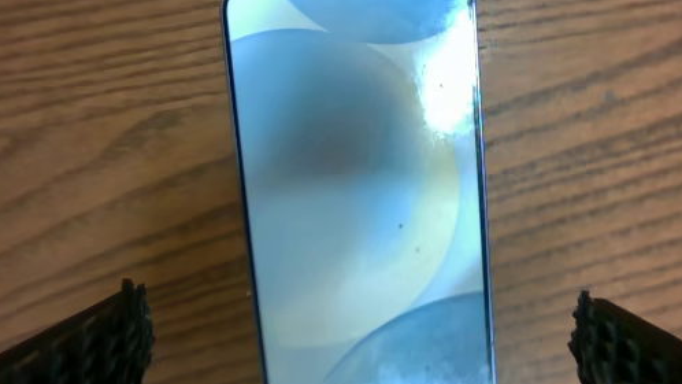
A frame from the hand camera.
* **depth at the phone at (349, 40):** 0.133 meters
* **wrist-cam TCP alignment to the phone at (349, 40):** left 0.005 meters, up 0.045 meters
